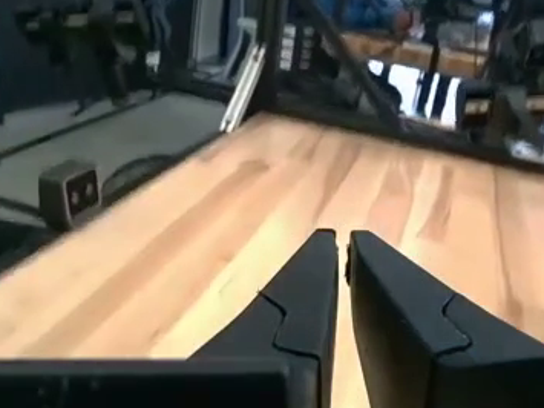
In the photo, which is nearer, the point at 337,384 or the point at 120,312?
the point at 337,384

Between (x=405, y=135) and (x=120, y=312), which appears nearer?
(x=120, y=312)

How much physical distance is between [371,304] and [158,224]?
41.1 cm

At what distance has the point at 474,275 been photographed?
0.454m

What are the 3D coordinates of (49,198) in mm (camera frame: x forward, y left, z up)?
(431, 185, 5)

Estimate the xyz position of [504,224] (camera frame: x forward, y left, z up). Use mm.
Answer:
(551, -264, -23)

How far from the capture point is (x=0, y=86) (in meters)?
2.593

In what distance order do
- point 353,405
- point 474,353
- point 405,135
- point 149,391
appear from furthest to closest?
point 405,135 → point 353,405 → point 474,353 → point 149,391

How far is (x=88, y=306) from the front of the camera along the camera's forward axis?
0.370 metres

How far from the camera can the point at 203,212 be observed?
0.508 meters

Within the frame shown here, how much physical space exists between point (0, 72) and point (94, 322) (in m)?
2.648

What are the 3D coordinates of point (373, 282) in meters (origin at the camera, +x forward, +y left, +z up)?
(0.084, -0.017, -0.013)

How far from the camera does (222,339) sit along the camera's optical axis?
65mm

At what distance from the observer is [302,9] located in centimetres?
76.0

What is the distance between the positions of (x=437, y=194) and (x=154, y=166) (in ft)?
1.122

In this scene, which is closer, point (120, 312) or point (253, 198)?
point (120, 312)

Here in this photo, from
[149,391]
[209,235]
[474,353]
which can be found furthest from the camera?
[209,235]

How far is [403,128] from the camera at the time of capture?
2.471 feet

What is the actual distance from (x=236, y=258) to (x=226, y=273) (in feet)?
0.078

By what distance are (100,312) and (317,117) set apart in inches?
20.32

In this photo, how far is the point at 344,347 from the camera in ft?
1.166

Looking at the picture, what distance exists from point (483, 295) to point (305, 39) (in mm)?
510

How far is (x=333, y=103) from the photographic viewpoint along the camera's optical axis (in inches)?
33.30
